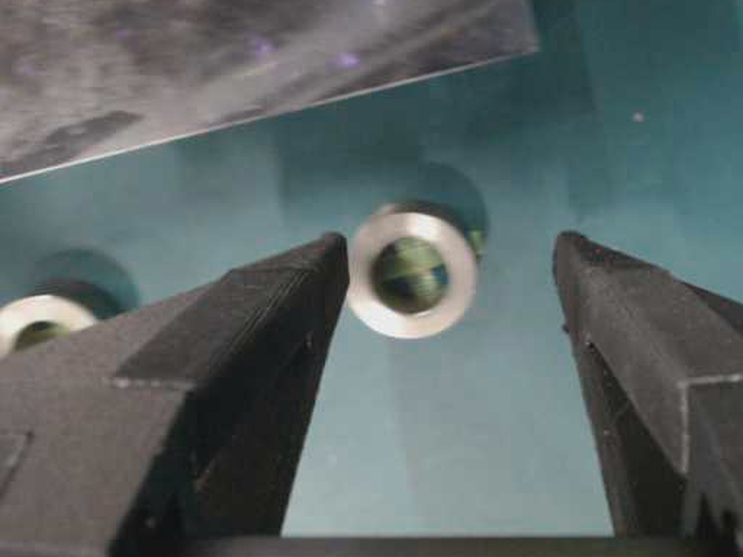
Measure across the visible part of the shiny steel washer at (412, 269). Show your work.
Actual size ≈ 2.7 cm
Edges: (412, 205), (412, 338)
Size in the image = 338 − 205 = 133 px
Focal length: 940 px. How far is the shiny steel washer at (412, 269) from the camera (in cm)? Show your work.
Distance from the camera = focal length × actual size ÷ size in the image = 940 × 2.7 ÷ 133 = 19.1 cm
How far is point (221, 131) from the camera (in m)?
0.178
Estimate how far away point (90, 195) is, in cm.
18.2
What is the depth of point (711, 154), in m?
0.178
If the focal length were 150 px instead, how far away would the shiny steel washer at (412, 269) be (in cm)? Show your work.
Distance from the camera = focal length × actual size ÷ size in the image = 150 × 2.7 ÷ 133 = 3.0 cm
